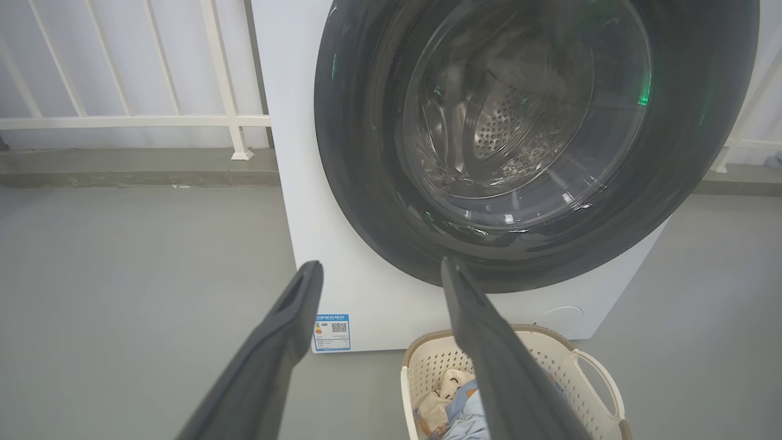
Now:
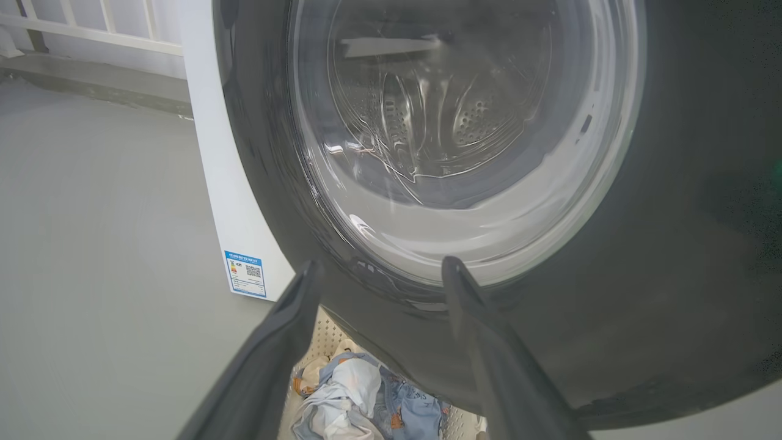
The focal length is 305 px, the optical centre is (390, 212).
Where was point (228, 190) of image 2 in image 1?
[312, 255]
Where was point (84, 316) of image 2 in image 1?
[169, 428]
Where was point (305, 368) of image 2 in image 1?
[419, 408]
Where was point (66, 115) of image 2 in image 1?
[47, 213]
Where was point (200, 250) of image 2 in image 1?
[256, 321]
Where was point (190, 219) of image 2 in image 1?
[231, 291]
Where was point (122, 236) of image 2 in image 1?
[168, 328]
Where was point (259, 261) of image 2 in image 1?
[346, 317]
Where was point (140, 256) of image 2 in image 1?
[197, 345]
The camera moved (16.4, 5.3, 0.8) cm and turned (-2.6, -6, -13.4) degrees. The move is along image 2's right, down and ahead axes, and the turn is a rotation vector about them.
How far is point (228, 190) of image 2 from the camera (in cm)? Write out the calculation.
Match in image 1: (312, 255)
Lens distortion: small
Corrected for the turn = (312, 255) rotated by (2.6, 6, 13.4) degrees = (339, 225)
Parallax in x = 339 - 228 = 111 px
Pixels from centre = 339 - 390 = -51 px
Depth = (focal length * move right - pixels from centre * move ahead) / parallax = (305 * 16.4 - (-51) * 0.8) / 111 = (5002 - (-40.8)) / 111 = 5042.8 / 111 = 45.4 cm
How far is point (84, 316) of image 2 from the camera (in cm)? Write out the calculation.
Match in image 1: (169, 428)
Lens distortion: too large to triangulate
Estimated depth ≈ 50.0 cm
